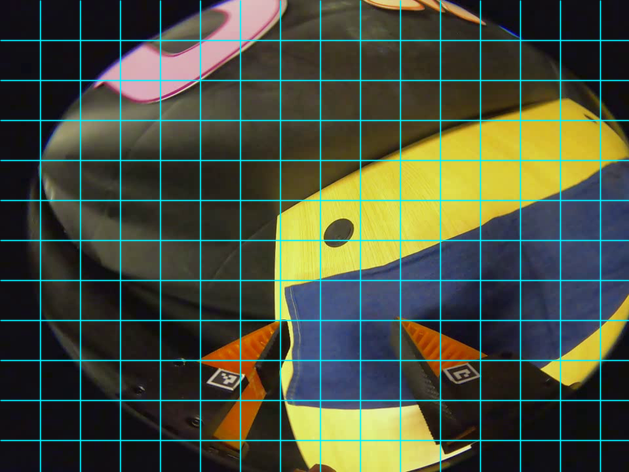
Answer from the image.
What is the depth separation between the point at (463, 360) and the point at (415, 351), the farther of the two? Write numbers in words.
two centimetres
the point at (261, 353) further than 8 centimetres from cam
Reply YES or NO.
YES
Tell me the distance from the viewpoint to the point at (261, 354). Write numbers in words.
ten centimetres
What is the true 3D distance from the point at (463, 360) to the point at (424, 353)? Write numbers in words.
two centimetres
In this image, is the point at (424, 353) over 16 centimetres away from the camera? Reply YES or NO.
NO
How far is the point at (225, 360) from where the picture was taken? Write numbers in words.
nine centimetres
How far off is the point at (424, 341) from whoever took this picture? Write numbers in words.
ten centimetres
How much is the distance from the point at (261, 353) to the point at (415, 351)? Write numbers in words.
eight centimetres
